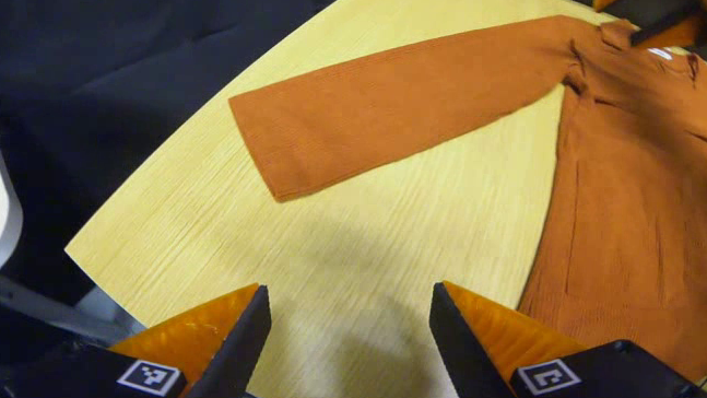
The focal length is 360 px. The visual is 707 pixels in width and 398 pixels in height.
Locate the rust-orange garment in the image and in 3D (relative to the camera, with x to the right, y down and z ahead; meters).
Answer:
(649, 187), at (0.263, 0.001, 0.230)

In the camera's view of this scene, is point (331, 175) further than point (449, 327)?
Yes

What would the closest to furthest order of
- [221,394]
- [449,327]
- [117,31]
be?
1. [221,394]
2. [449,327]
3. [117,31]

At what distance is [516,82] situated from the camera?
315 mm

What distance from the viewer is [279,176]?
0.252m

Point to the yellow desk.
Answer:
(338, 264)

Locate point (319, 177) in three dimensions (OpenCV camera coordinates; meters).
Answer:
(-0.025, -0.017, 0.251)

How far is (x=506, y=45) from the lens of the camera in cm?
35.5

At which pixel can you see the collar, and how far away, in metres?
(617, 33), 0.378 metres

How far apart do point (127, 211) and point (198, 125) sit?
10.9 cm

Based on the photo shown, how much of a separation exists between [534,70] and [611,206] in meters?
0.200

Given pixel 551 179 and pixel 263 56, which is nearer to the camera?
pixel 551 179

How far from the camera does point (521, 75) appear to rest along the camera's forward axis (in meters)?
0.321

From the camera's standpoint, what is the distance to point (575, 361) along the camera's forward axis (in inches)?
2.76

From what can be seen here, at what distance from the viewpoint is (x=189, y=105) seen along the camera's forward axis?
75.0 centimetres

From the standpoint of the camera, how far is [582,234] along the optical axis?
21.2 cm

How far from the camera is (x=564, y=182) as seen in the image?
240 millimetres

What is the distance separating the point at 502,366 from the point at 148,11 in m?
0.761

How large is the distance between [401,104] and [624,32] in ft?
1.488

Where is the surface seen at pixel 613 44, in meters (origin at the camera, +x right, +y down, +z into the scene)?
(0.398, -0.246, 0.370)
